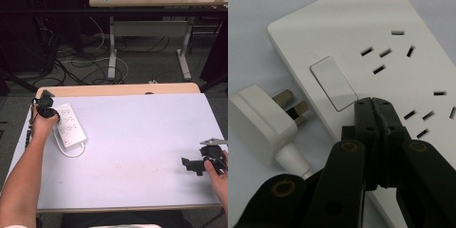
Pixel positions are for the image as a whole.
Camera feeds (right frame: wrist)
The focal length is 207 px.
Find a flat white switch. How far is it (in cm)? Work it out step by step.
Position in the image: (332, 83)
Edge pixels: (320, 61), (348, 106)
Size in pixels = sqrt((348 - 320)^2 + (106 - 61)^2) = 53 px
Actual size ≈ 3.0 cm
Depth = focal length * actual size / size in pixels = 207 * 3.0 / 53 = 11.7 cm
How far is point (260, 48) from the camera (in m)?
0.14
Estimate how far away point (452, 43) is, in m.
0.16
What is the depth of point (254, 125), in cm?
9.3
